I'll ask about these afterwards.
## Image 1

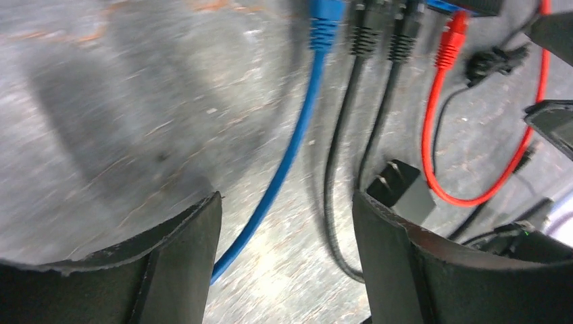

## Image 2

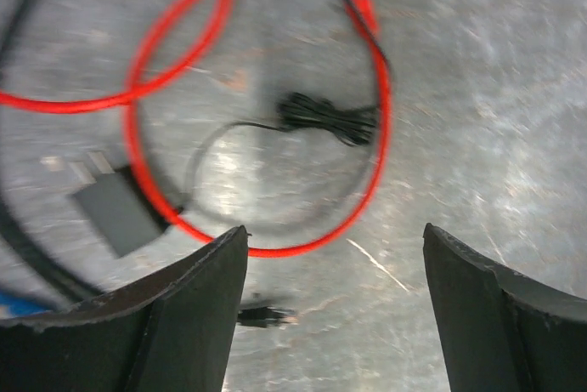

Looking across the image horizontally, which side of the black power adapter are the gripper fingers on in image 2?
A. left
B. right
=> B.
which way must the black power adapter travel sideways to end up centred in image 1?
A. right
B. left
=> B.
